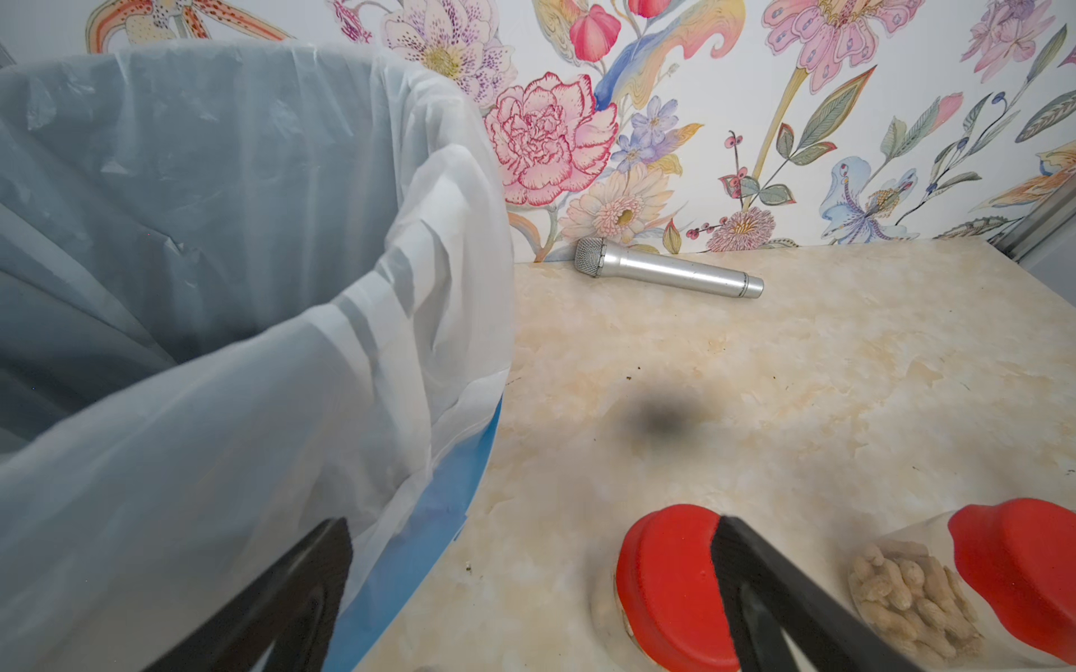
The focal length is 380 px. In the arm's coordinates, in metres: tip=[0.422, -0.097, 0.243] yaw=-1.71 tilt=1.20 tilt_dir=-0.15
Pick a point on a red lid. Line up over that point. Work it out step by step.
Red lid: pixel (667, 579)
Going straight down, the gripper lands at: (520, 635)
Gap right in the picture ≈ 0.068 m
Gap up in the picture ≈ 0.011 m
Picture right, in the arm's axes = (cos(yaw), sin(yaw)) = (cos(-1.71), sin(-1.71)) = (-0.139, -0.990)
Picture up, in the arm's axes = (-sin(yaw), cos(yaw)) = (0.990, -0.139)
Move = gap right × picture right + gap up × picture up = 0.068 × (-0.139, -0.990) + 0.011 × (0.990, -0.139) = (0.001, -0.069) m
New position = tip + move = (0.422, -0.097) + (0.001, -0.069) = (0.423, -0.166) m
Distance to move = √(0.001² + (-0.069)²) = 0.069 m
Lined up already (within 0.02 m)? 0.069 ≥ 0.02, so no
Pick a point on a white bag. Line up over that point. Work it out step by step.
White bag: pixel (255, 246)
Going straight down, the gripper lands at: (520, 635)
Gap right in the picture ≈ -0.180 m
Gap up in the picture ≈ 0.176 m
Picture right, in the arm's axes = (cos(yaw), sin(yaw)) = (cos(-1.71), sin(-1.71)) = (-0.139, -0.990)
Picture up, in the arm's axes = (-sin(yaw), cos(yaw)) = (0.990, -0.139)
Move = gap right × picture right + gap up × picture up = -0.180 × (-0.139, -0.990) + 0.176 × (0.990, -0.139) = (0.199, 0.154) m
New position = tip + move = (0.422, -0.097) + (0.199, 0.154) = (0.621, 0.057) m
Distance to move = √(0.199² + 0.154²) = 0.252 m
Lined up already (within 0.02 m)? 0.252 ≥ 0.02, so no
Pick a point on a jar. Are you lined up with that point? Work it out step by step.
Jar: pixel (961, 586)
Going straight down, the gripper lands at: (520, 635)
Gap right in the picture ≈ 0.246 m
Gap up in the picture ≈ 0.014 m
Picture right, in the arm's axes = (cos(yaw), sin(yaw)) = (cos(-1.71), sin(-1.71)) = (-0.139, -0.990)
Picture up, in the arm's axes = (-sin(yaw), cos(yaw)) = (0.990, -0.139)
Move = gap right × picture right + gap up × picture up = 0.246 × (-0.139, -0.990) + 0.014 × (0.990, -0.139) = (-0.020, -0.245) m
New position = tip + move = (0.422, -0.097) + (-0.020, -0.245) = (0.402, -0.342) m
Distance to move = √((-0.020)² + (-0.245)²) = 0.246 m
Lined up (within 0.02 m)? 0.246 ≥ 0.02, so no
